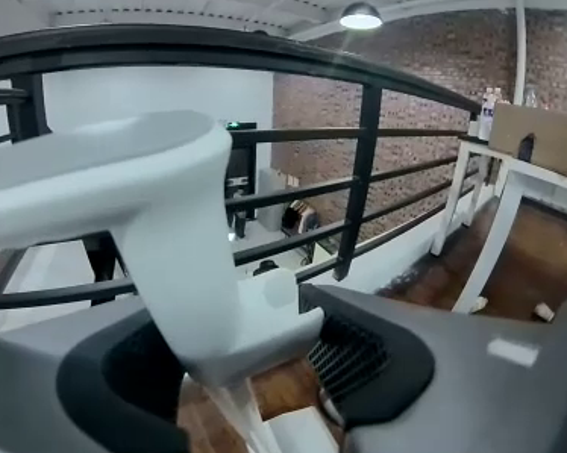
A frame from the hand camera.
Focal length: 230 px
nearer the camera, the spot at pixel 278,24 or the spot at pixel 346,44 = The spot at pixel 346,44.
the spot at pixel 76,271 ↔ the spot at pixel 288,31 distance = 6.8 m.
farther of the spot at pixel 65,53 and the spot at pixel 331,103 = The spot at pixel 331,103.
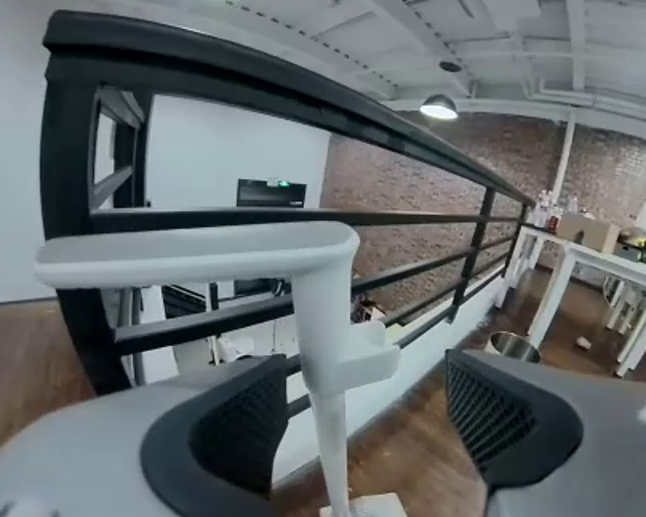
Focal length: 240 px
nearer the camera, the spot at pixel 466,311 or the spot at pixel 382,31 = The spot at pixel 466,311.
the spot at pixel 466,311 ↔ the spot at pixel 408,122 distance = 1.4 m.
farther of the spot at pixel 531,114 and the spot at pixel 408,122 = The spot at pixel 531,114.
